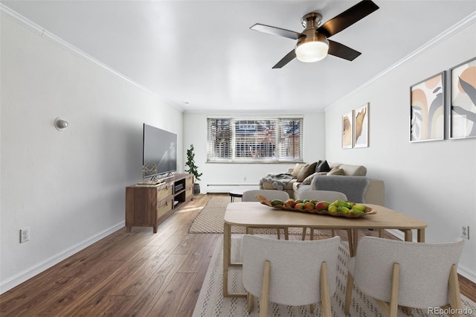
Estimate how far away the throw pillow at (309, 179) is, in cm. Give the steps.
Opposite edges: (302, 183), (316, 172)
Real size ≈ 34.2 cm
Size in pixels = sqrt((316 - 302)^2 + (183 - 172)^2) = 18 px
Focal length ≈ 230 px
Depth = focal length * real size / size in pixels = 230 * 34.2 / 18 = 437.0 cm
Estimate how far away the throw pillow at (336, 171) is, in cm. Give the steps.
Opposite edges: (326, 173), (344, 173)
Real size ≈ 31.0 cm
Size in pixels = 344 - 326 = 18 px
Depth = focal length * real size / size in pixels = 230 * 31.0 / 18 = 396.1 cm
